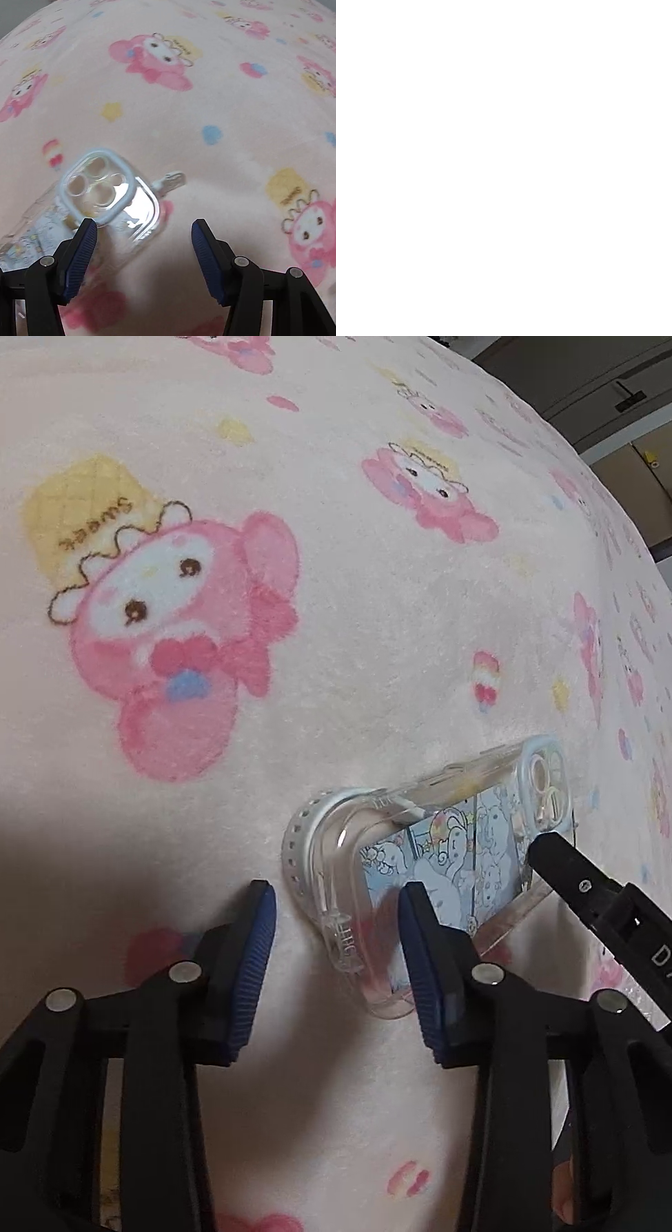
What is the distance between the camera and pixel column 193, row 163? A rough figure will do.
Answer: Somewhere near 0.15 meters.
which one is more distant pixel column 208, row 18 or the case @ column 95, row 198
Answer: Pixel column 208, row 18, I'd say.
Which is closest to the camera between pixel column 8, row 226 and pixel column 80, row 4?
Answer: Pixel column 8, row 226 is closest.
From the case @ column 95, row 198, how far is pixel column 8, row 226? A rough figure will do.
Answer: Roughly 0.09 meters.
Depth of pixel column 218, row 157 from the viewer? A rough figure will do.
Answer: I'd say 0.15 meters.
